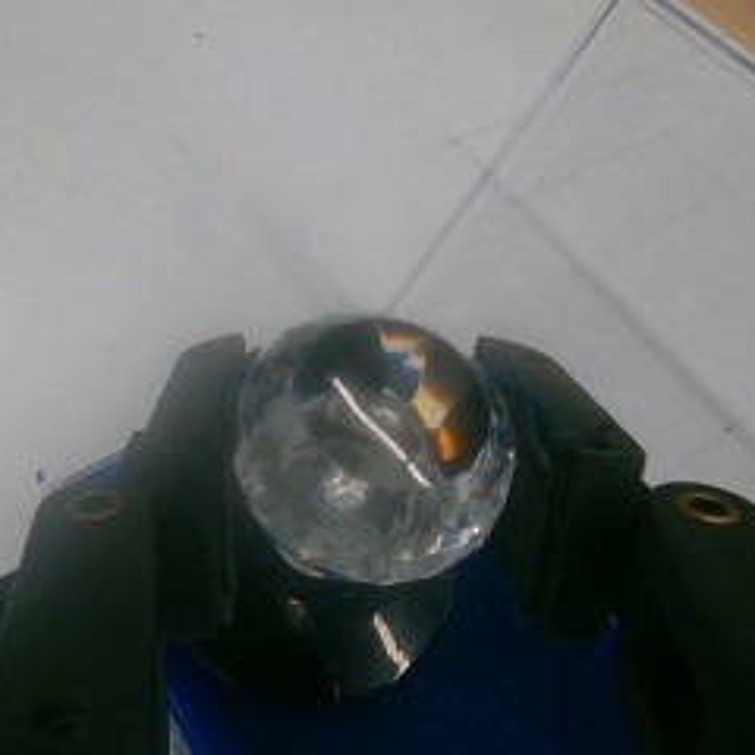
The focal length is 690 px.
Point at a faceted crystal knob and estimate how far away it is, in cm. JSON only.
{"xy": [375, 445], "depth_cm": 8.7}
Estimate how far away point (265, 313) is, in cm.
18.1
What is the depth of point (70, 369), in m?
0.165
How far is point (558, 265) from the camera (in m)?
0.204
